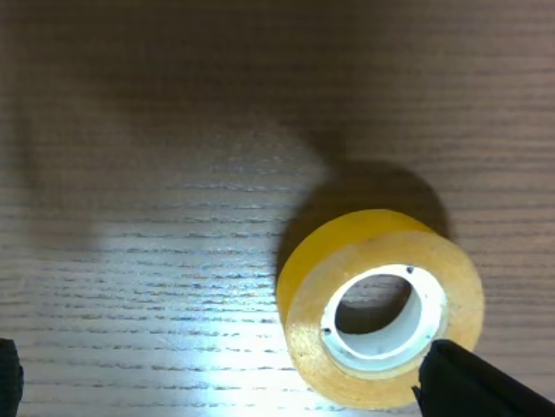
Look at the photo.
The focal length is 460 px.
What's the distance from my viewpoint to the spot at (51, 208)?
126 mm
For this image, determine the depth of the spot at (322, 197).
138 mm
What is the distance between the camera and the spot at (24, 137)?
119 mm
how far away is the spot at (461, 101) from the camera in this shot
137 mm
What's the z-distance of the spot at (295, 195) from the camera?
137 mm
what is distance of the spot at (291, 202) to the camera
137 mm
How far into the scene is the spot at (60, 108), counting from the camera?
119 mm
